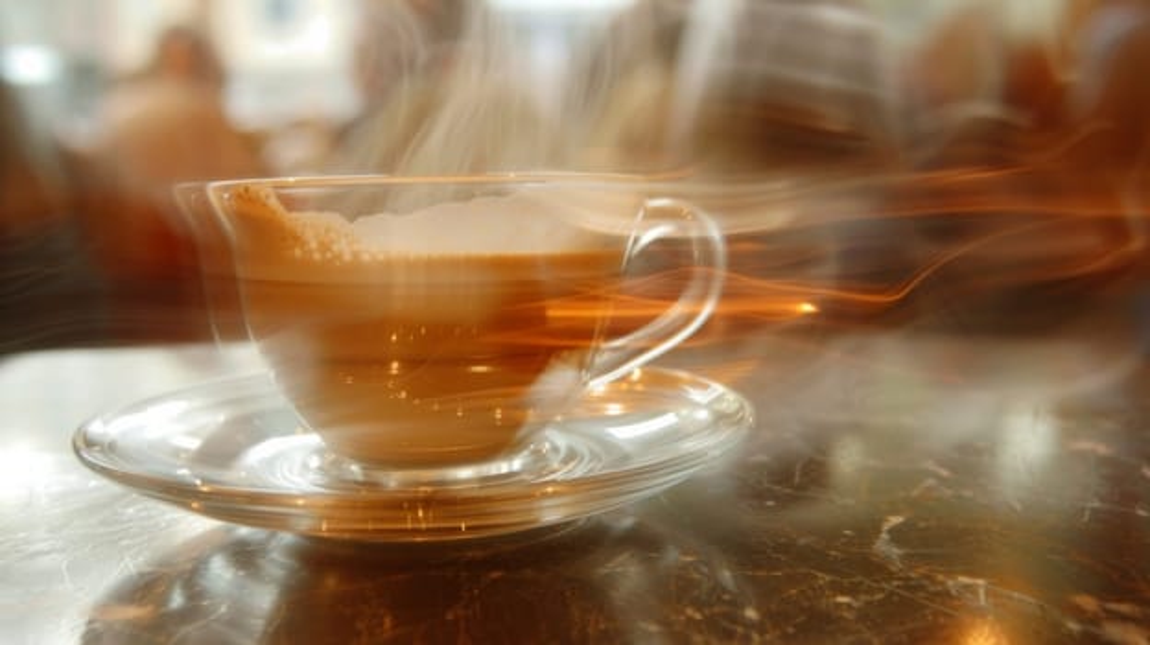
between the saucer rim at pixel x=382, y=500 and the glass cup at pixel x=450, y=301 which is further from camera
Return JSON.
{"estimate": "glass cup"}
Distance of the cup rim at pixel x=435, y=179 from the lens (m)? Return JSON.
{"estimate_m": 0.300}
Is distance camera to the surface at x=351, y=515 smaller than 0.1 meters? Return JSON.
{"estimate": false}
I want to know how far the surface at x=443, y=304 is from the camera. I need it in m. Return JSON.
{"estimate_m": 0.302}
Where along the depth axis is the surface at x=352, y=505, counting from the camera (m)? Return JSON.
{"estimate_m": 0.259}
